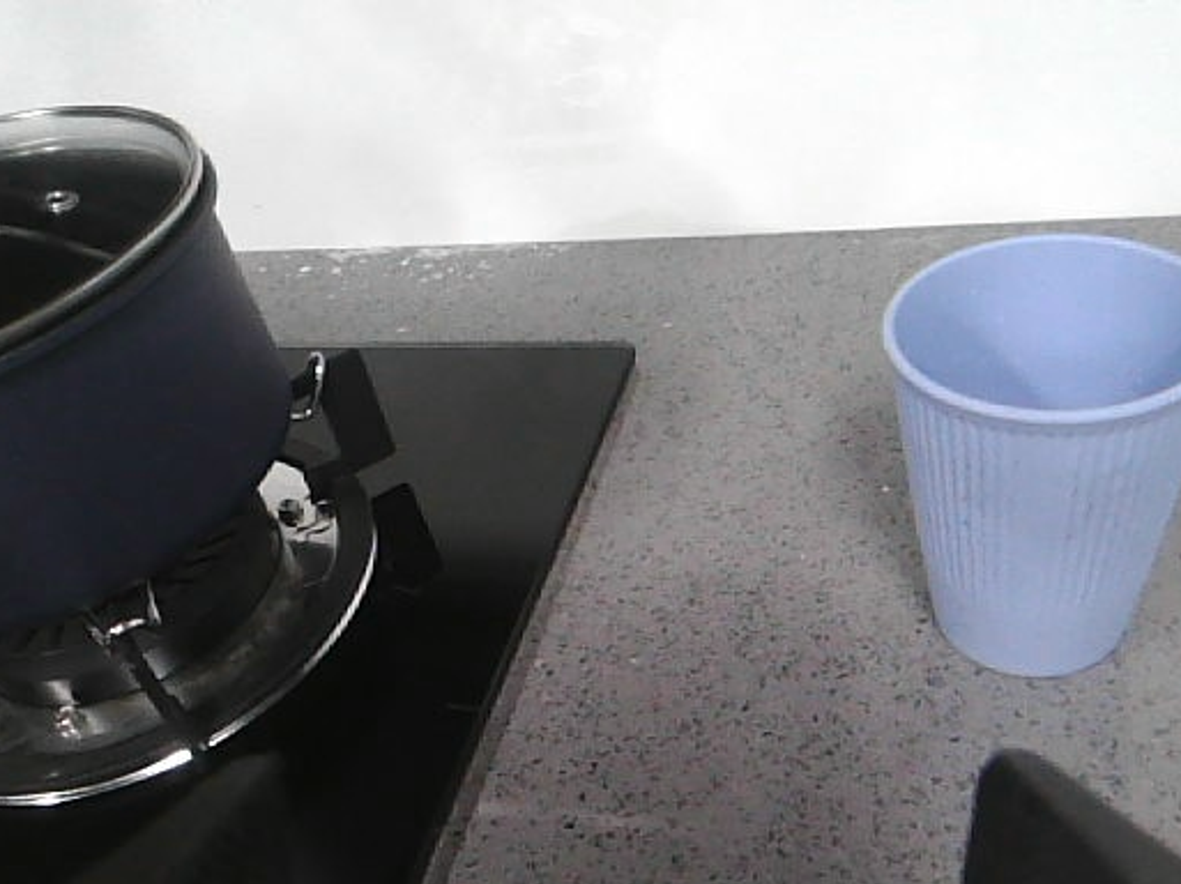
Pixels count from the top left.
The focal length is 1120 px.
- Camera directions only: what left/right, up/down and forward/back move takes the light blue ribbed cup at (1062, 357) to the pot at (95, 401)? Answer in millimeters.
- left: 259 mm, down: 15 mm and back: 21 mm
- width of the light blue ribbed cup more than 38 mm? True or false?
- true
